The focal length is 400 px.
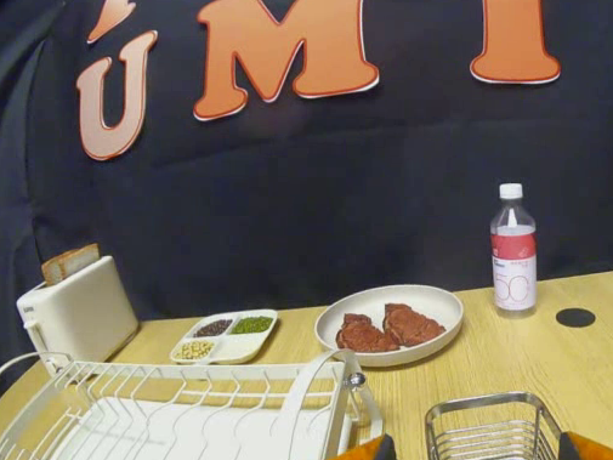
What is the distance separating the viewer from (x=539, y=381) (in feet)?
0.995

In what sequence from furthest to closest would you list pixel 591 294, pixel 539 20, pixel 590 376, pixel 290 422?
pixel 539 20, pixel 591 294, pixel 590 376, pixel 290 422

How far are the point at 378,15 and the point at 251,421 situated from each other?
676 mm

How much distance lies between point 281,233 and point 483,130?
38.9cm

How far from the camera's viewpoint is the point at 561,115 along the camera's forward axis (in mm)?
523

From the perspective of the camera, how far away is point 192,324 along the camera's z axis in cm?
67.3

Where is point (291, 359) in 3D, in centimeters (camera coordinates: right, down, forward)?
(-2.7, 18.2, 48.1)

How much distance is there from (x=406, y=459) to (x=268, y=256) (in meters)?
0.500

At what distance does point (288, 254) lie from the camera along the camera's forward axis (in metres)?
0.704

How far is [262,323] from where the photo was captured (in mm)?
591

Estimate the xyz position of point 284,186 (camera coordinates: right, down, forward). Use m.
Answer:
(-0.041, -0.084, 0.679)

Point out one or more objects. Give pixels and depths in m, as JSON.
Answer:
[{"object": "divided tray", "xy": [225, 336], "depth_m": 0.563}, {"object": "meat plate", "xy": [390, 325], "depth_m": 0.484}]

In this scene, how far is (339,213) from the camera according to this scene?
66.2 cm

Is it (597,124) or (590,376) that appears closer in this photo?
(590,376)

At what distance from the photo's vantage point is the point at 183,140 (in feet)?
2.362

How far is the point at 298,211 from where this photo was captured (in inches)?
26.87

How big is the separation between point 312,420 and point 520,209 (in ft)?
1.179

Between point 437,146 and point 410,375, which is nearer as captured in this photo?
point 410,375
